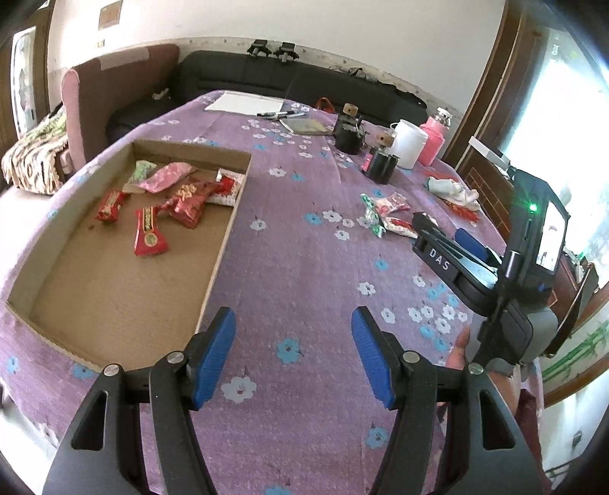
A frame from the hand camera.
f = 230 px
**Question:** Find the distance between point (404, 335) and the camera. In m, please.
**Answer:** 0.213 meters.

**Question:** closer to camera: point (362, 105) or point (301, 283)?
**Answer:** Point (301, 283).

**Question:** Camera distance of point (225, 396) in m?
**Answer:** 0.143 meters.

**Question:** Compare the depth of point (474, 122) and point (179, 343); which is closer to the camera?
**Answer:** Point (179, 343).

